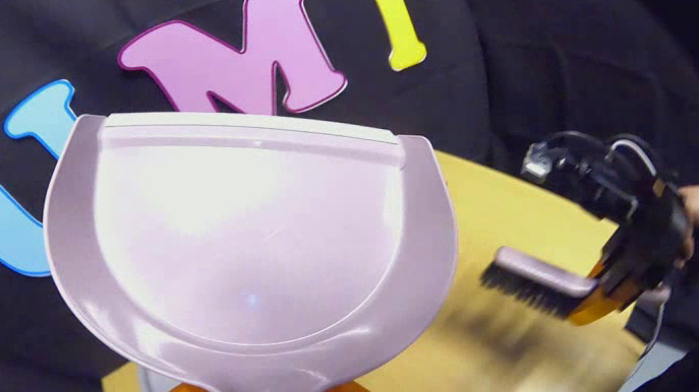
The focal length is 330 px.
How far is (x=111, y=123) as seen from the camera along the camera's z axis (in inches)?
5.27

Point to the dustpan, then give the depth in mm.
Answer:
[251,249], 141 mm

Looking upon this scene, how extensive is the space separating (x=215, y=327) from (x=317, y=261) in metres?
0.059

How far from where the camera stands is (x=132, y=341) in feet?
0.295

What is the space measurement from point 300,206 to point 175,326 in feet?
0.284

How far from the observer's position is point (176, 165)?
0.464 ft

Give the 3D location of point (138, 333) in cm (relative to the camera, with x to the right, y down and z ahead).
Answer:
(-8.0, 6.1, 9.6)

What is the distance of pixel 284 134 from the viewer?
0.529 ft

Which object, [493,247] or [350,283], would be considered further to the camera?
[493,247]

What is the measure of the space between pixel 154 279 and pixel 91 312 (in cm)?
3.6

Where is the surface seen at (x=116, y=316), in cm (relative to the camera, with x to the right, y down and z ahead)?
(-9.1, 5.3, 9.6)

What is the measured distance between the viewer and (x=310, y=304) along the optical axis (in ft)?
0.458

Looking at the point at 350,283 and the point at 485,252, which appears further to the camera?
the point at 485,252

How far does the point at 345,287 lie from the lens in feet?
0.486

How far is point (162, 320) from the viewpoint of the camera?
11.3 centimetres

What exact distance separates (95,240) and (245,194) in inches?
3.04

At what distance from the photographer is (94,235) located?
0.374 feet

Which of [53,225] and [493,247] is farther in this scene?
[493,247]
